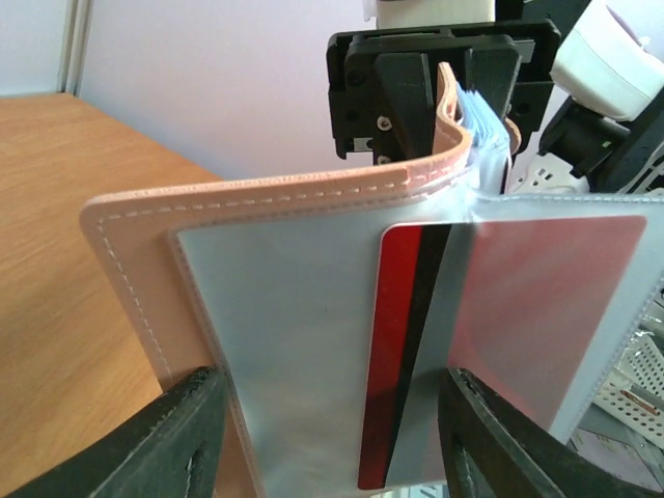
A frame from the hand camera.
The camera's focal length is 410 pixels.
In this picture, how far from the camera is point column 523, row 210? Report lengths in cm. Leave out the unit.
7.7
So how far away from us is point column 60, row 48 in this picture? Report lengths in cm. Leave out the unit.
76.7
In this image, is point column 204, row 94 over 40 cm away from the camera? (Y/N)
Y
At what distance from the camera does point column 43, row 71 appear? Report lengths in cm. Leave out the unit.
76.0
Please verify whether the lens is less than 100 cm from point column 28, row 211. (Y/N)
Y
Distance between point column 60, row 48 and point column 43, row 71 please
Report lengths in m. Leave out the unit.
0.055
